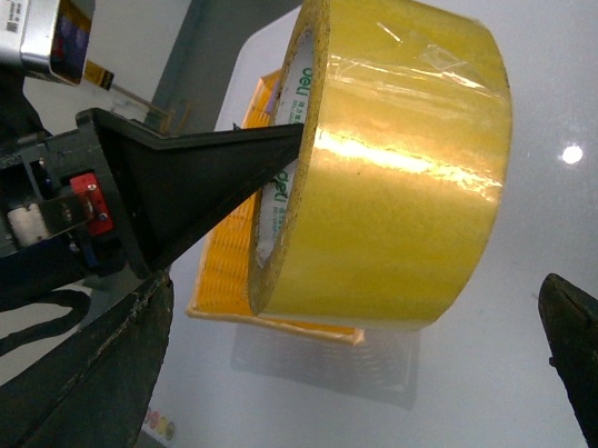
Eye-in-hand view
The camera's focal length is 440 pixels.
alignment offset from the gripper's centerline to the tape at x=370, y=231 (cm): right by 0.3, then up by 1.5
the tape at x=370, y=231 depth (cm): 9.4
